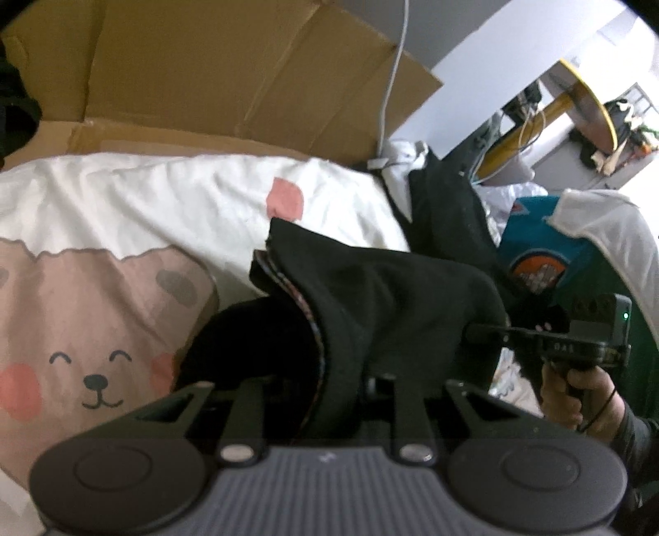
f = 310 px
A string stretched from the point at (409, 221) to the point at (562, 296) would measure 34.7 cm.
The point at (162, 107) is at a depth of 30.5 cm.
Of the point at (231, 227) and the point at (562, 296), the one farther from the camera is the point at (562, 296).
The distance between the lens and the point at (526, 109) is 68.2 cm.
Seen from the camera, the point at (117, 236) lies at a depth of 19.2 cm.
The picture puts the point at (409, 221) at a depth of 44.3 cm.
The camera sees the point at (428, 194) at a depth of 45.4 cm.
